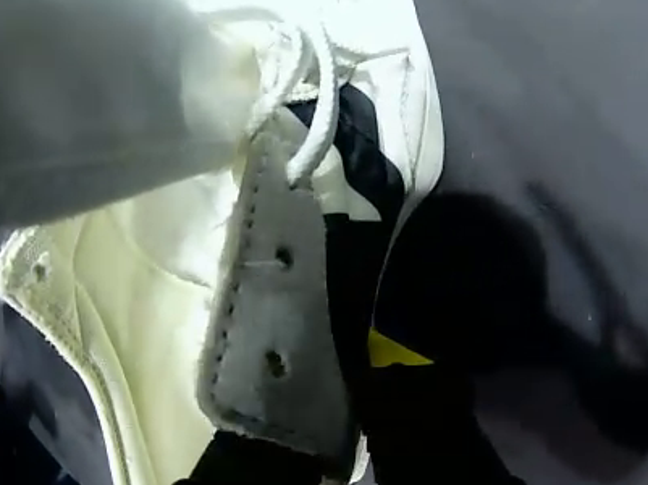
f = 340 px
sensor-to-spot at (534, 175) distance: 12.3 cm.
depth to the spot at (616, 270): 11.0 cm.
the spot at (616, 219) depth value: 11.0 cm.
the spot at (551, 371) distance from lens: 12.1 cm.
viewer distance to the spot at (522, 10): 11.8 cm.
